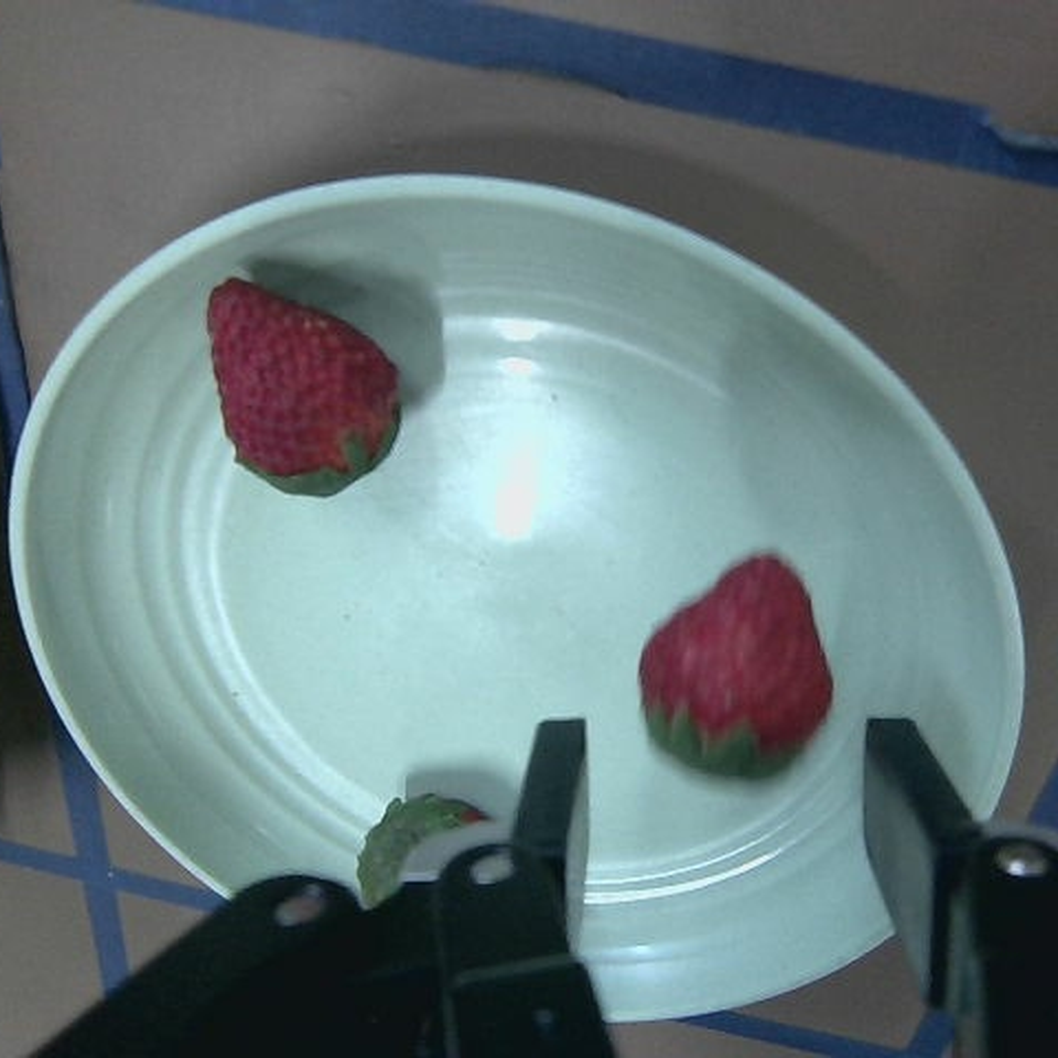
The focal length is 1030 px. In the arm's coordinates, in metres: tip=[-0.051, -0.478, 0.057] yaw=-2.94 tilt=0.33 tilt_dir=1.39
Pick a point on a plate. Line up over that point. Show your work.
Plate: pixel (633, 413)
Where the gripper would land: (746, 624)
Gap right in the picture: about -0.022 m
Gap up in the picture: about 0.039 m
Picture right, in the arm's axes = (cos(yaw), sin(yaw)) = (cos(-2.94), sin(-2.94)) = (-0.980, -0.200)
Picture up, in the arm's axes = (-sin(yaw), cos(yaw)) = (0.200, -0.980)
Move = gap right * picture right + gap up * picture up = -0.022 * (-0.980, -0.200) + 0.039 * (0.200, -0.980) = (0.029, -0.034) m
New position = tip + move = (-0.051, -0.478) + (0.029, -0.034) = (-0.022, -0.512) m
Length of the move = sqrt(0.029^2 + (-0.034)^2) = 0.045 m
Lined up to begin with (within 0.02 m)? 0.045 >= 0.02, so no
